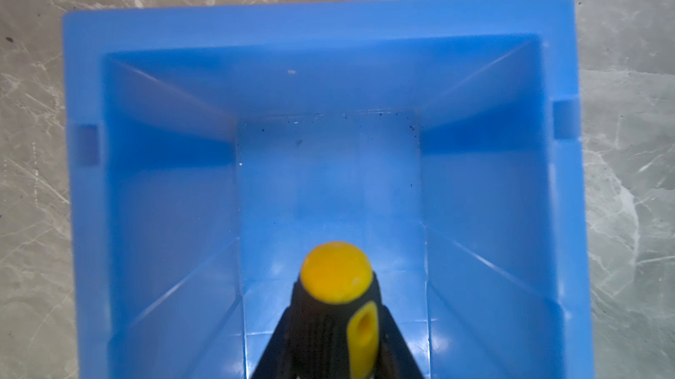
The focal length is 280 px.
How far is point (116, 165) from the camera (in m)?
0.089
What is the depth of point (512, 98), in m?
0.104
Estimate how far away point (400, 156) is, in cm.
19.8
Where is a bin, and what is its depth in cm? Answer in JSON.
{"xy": [269, 130], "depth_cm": 19.5}
